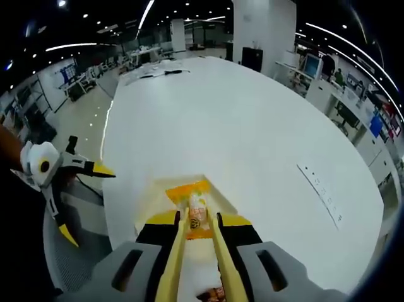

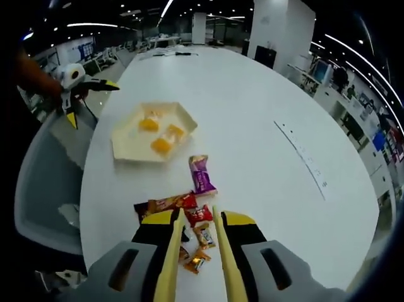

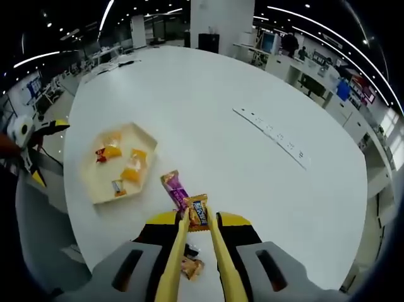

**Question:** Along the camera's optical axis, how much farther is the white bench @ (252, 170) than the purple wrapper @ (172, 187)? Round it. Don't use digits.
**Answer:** Four centimetres

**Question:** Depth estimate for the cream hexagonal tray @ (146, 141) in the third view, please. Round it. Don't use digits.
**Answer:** Thirty centimetres

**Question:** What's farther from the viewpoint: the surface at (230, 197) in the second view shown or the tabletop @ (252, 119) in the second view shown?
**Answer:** The tabletop @ (252, 119) in the second view shown

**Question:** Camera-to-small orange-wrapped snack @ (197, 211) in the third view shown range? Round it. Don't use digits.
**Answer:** Twelve centimetres

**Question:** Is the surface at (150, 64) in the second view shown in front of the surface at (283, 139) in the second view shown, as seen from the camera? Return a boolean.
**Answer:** False

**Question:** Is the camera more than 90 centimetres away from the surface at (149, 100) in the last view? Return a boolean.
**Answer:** False

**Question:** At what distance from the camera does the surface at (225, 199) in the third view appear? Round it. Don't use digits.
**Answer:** Twenty-four centimetres

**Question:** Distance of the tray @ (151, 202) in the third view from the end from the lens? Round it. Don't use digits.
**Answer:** Twenty-eight centimetres

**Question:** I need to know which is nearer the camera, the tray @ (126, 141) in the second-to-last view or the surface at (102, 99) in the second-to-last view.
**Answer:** The tray @ (126, 141) in the second-to-last view

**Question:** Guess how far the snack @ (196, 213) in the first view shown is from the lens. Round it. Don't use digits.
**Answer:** Twelve centimetres

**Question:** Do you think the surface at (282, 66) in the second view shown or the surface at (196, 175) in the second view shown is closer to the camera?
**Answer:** The surface at (196, 175) in the second view shown

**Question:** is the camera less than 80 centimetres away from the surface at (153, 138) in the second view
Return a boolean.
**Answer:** True

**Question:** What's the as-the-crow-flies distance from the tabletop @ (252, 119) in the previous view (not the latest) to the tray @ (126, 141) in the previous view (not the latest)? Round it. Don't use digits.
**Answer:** Thirty-six centimetres

